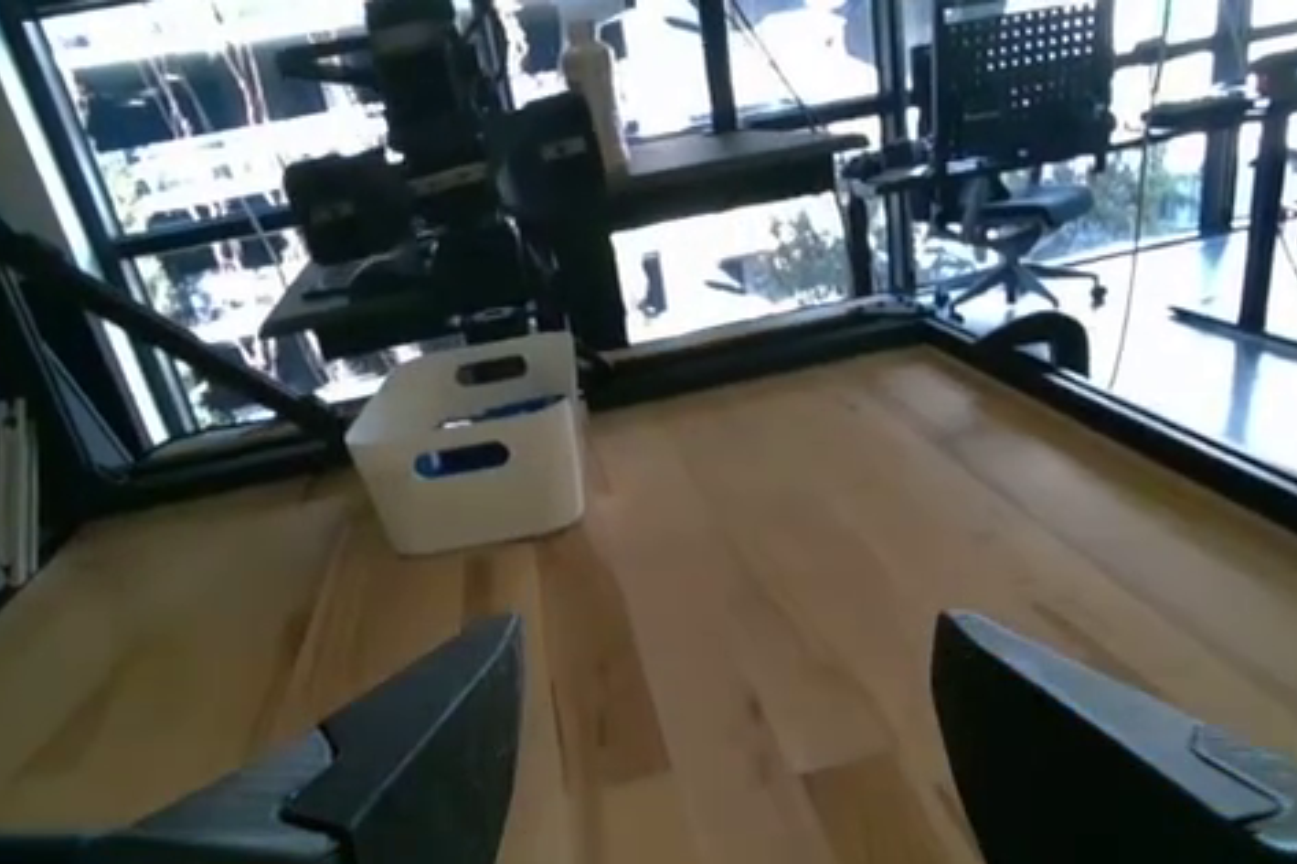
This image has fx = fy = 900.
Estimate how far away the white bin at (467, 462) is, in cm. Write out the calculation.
Real span ≈ 13.4 cm
Opposite edges: (357, 467), (578, 427)
Apparent span = √((578 - 357)² + (467 - 427)²) = 225 px
Distance from the camera = focal length · real span / apparent span = 900 · 13.4 / 225 = 53.6 cm
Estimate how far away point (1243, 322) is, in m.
3.34
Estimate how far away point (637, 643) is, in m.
0.44
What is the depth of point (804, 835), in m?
0.31
